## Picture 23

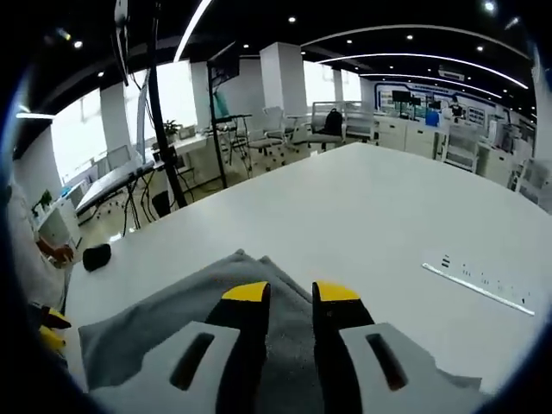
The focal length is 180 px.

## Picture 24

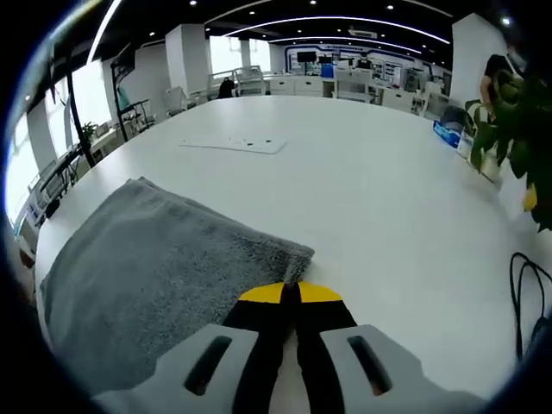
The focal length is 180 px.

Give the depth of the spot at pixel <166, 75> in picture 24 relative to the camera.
3.180 m

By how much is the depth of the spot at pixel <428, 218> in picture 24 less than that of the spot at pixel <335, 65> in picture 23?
4.579 m

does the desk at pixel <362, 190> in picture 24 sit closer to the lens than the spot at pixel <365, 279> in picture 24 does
nope

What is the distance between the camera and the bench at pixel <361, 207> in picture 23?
0.328 m

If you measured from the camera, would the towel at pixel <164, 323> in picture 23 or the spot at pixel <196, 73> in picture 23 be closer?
the towel at pixel <164, 323> in picture 23

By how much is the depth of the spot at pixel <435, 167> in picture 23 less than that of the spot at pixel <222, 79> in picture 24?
1.836 m

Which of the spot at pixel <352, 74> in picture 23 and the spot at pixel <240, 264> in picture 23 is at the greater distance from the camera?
the spot at pixel <352, 74> in picture 23

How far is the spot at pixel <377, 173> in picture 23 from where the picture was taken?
0.461 m

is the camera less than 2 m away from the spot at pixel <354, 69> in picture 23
nope

